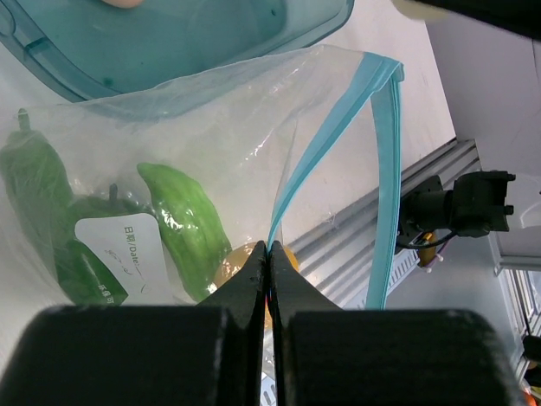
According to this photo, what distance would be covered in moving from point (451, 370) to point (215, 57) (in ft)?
1.26

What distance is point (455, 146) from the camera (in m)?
0.72

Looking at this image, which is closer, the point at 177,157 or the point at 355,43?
the point at 177,157

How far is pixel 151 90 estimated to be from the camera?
32.2 cm

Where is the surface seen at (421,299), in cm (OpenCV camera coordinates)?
(26.0, 16.5, 57.4)

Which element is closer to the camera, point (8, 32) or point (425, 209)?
point (8, 32)

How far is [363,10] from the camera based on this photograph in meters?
0.54

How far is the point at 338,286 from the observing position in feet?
1.49

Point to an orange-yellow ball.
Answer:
(240, 258)

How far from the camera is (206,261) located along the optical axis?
26.2 centimetres

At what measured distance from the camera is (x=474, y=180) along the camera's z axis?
1.576ft

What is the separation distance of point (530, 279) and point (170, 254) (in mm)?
1020

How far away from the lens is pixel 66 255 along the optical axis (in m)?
0.25

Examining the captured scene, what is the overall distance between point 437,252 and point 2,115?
63.3 centimetres

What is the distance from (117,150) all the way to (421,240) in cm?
48.1

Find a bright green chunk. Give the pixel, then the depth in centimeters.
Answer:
(183,223), 25.6 centimeters

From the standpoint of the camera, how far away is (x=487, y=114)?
2.323 feet

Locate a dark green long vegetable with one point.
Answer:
(34, 183)

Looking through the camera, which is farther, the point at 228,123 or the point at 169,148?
the point at 228,123

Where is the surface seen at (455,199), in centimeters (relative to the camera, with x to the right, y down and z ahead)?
(27.6, -0.5, 49.9)
